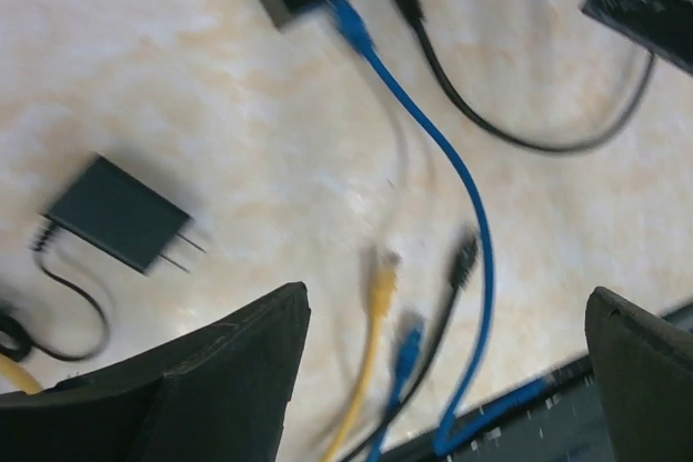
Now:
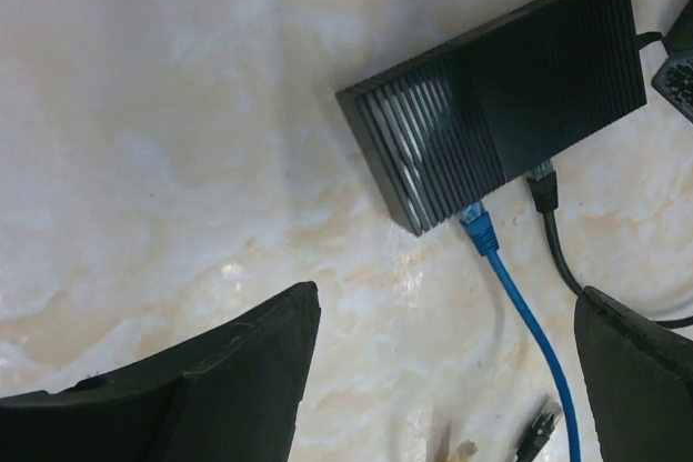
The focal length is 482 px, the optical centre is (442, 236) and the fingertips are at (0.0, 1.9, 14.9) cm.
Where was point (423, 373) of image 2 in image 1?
[336, 188]
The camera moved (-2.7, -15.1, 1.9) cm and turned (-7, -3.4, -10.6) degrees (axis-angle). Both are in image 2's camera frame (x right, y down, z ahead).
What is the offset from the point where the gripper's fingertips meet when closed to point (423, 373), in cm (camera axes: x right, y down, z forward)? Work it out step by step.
In image 1: (336, 188)
Lens distortion: small
Without the rotation = (336, 188) rotated by (7, 3.4, 10.6) degrees = (380, 112)
Parallax in y = 112 − 373 = -261 px
Pixels from centre = 112 − 236 = -124 px
Depth = (focal length × move down − pixels from centre × move ahead) / parallax = (482 × (-15.1) − (-124) × 1.9) / (-261) = (-7278.2 − (-235.6)) / (-261) = -7042.6 / (-261) = 27.0 cm
Right of the camera = (x − centre x) × depth / focal length = (423 − 442) × 27.0 / 482 = -1.1 cm
Down from the camera = (y − centre y) × depth / focal length = (373 − 236) × 27.0 / 482 = 7.7 cm
From the fingertips = (right, down, depth) − fingertips = (-1.1, 7.7, 27.0) − (0.0, 1.9, 14.9) = (-1.1, 5.8, 12.1) cm
Between the fingers? no
